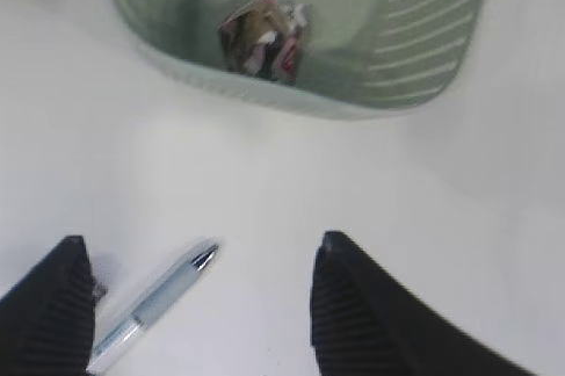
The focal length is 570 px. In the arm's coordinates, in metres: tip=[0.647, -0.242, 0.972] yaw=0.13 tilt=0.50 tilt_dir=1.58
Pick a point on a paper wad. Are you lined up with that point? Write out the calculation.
Paper wad: pixel (262, 35)
Spot straight below the gripper: (171, 202)
Error right in the picture ~ 0.047 m
Error up in the picture ~ 0.086 m
Picture right, in the arm's axes = (cos(yaw), sin(yaw)) = (cos(0.13), sin(0.13)) = (0.992, 0.130)
Picture up, in the arm's axes = (-sin(yaw), cos(yaw)) = (-0.130, 0.992)
Move = error right * picture right + error up * picture up = 0.047 * (0.992, 0.130) + 0.086 * (-0.130, 0.992) = (0.035, 0.091) m
New position = tip + move = (0.647, -0.242) + (0.035, 0.091) = (0.682, -0.151) m
Length of the move = sqrt(0.035**2 + 0.091**2) = 0.097 m
Lined up (within 0.02 m)? 0.097 >= 0.02, so no
